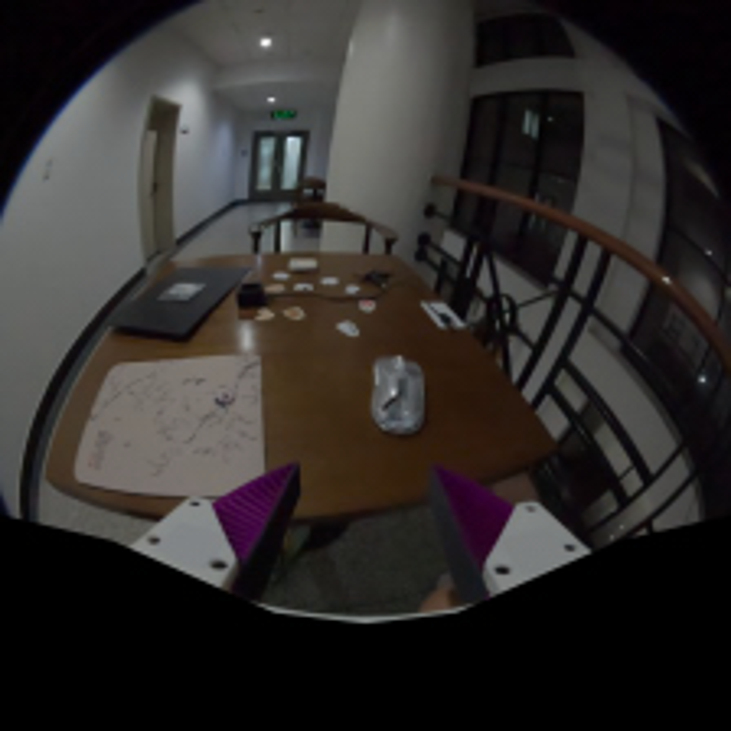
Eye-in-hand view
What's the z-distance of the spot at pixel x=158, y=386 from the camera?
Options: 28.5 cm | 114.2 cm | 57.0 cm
28.5 cm
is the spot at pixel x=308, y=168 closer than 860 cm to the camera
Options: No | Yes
Yes
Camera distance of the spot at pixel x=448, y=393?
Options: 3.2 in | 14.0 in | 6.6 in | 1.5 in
14.0 in
